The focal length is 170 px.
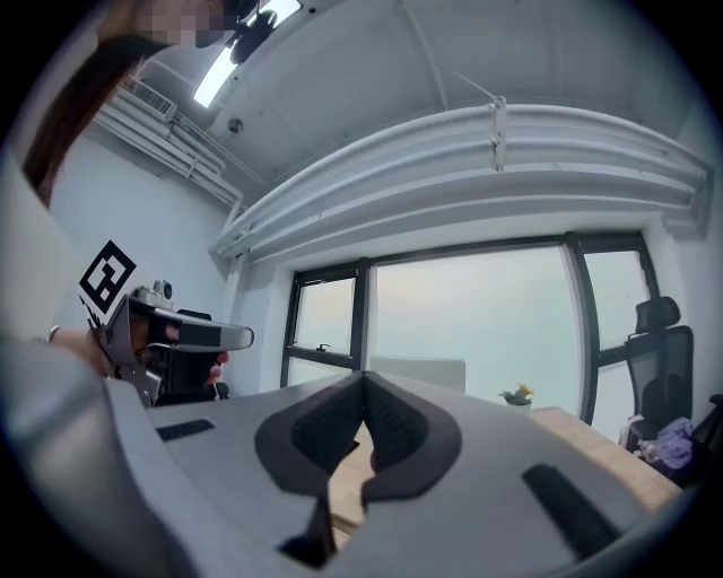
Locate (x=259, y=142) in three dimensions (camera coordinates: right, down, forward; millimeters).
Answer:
(-1385, -1911, 1624)

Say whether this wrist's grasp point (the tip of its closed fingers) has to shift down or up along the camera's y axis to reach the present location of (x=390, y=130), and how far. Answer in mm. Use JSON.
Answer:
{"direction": "up", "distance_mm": 832}

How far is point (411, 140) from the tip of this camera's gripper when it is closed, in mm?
983

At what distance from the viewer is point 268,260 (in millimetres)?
1894

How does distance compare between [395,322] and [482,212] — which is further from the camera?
[395,322]

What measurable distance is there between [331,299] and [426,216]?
1.128 metres

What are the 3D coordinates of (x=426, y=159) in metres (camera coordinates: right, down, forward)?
(0.338, -0.701, 0.774)

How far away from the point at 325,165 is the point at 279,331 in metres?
1.600

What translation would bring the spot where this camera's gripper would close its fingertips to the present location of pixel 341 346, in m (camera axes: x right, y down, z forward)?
(-0.198, 0.473, 1.377)

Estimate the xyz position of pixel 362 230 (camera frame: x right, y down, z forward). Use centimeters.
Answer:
(-1.9, -44.4, 128.9)

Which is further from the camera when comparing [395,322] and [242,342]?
[395,322]

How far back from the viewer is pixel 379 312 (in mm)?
1420

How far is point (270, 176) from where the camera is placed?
2.180m

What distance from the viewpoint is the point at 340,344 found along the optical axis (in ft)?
4.902

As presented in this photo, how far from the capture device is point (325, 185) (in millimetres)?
1065

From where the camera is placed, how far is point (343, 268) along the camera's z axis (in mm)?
1636

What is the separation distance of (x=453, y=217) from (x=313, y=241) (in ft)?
3.917

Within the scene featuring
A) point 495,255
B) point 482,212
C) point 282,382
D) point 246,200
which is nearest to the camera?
point 482,212

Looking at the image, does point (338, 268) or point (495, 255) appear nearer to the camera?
point (495, 255)

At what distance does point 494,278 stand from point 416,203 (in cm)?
77.6

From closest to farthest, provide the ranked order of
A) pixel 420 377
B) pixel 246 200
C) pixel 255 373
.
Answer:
pixel 420 377
pixel 255 373
pixel 246 200

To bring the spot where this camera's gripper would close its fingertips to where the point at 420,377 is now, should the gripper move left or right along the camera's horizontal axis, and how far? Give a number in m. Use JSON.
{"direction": "right", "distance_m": 0.141}

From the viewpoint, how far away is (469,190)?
94.2 centimetres

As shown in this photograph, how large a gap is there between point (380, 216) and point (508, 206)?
2.904 feet

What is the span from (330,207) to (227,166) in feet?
7.166

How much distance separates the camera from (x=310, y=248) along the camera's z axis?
153.5cm

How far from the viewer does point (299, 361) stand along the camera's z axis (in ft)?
5.369
